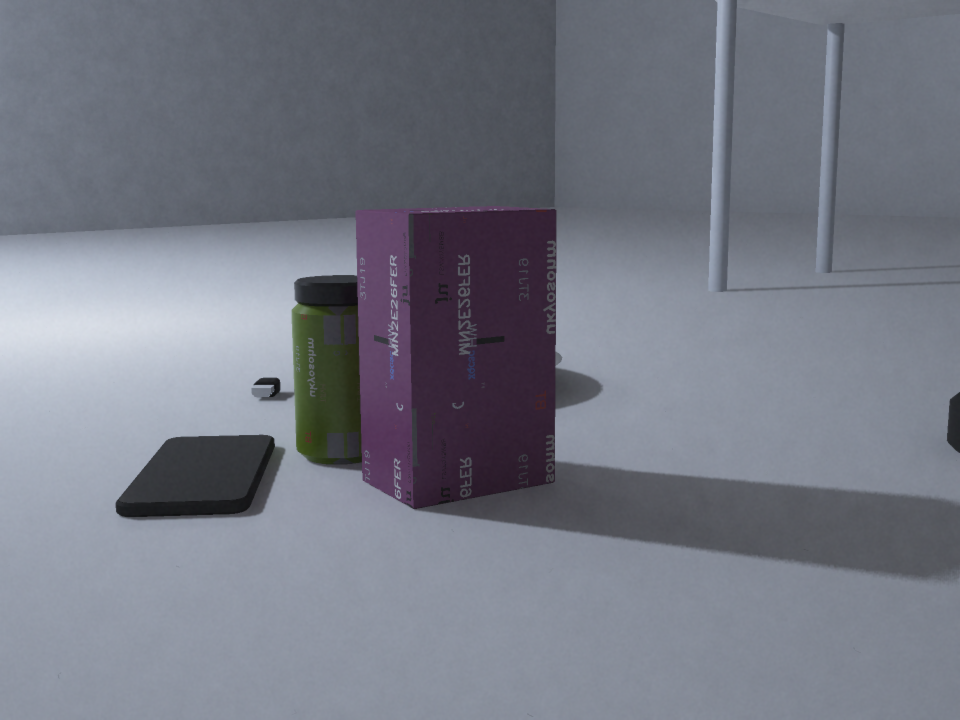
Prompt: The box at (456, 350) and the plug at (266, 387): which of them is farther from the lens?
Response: I think the plug.

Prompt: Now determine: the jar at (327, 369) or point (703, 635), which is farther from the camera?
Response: the jar at (327, 369)

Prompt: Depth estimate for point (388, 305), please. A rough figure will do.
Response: 62 cm or so.

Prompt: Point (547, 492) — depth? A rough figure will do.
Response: 64 cm, roughly.

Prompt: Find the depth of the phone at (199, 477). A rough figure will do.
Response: 65 cm from the camera.

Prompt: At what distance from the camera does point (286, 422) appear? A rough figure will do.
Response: I'd estimate 83 cm.

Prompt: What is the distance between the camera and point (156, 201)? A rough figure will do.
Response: The depth is 351 cm.

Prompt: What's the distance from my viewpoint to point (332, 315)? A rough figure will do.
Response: Point (332, 315) sits about 68 cm away.

